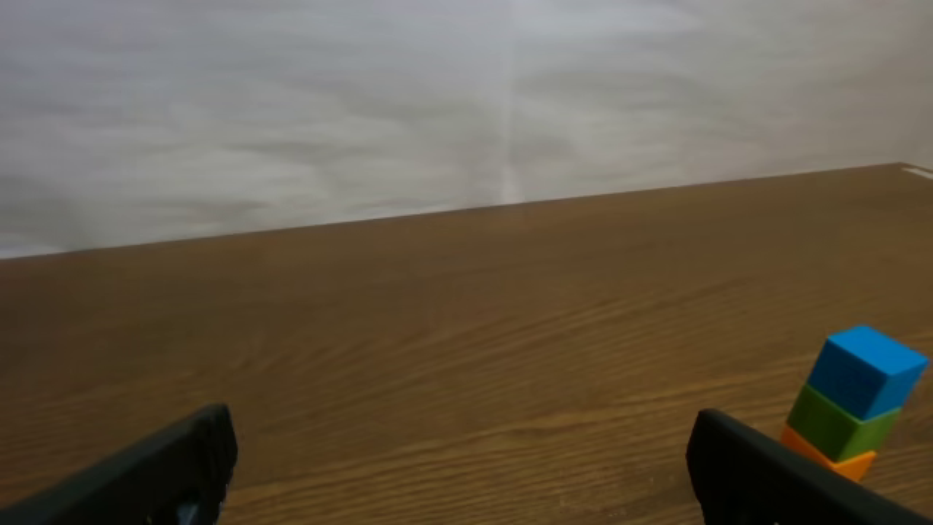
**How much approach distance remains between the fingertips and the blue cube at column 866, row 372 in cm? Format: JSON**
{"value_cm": 12.4}

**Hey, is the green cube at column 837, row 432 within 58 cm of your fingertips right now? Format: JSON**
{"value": true}

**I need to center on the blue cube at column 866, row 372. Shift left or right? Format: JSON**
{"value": "right"}

